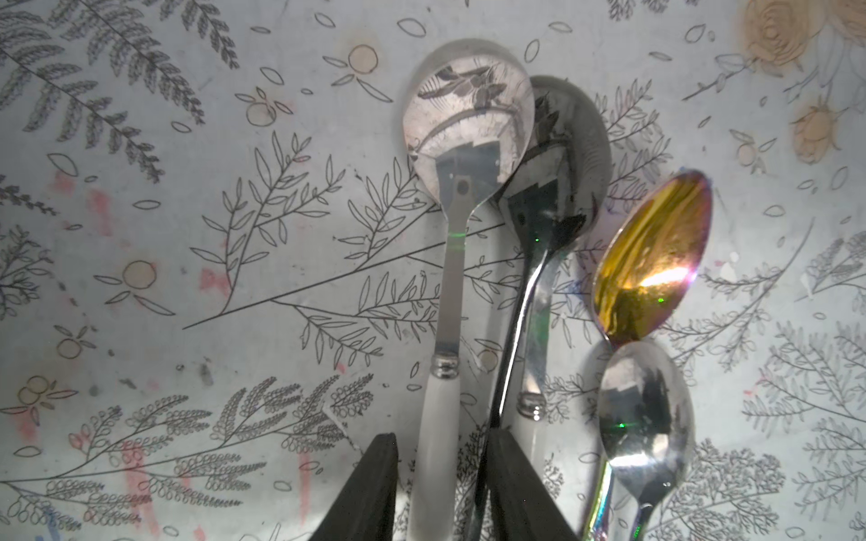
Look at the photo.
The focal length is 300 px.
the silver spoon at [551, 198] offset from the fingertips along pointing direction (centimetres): 2.4
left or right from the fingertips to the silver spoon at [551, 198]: right
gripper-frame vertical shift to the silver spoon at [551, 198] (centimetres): 6.6 up
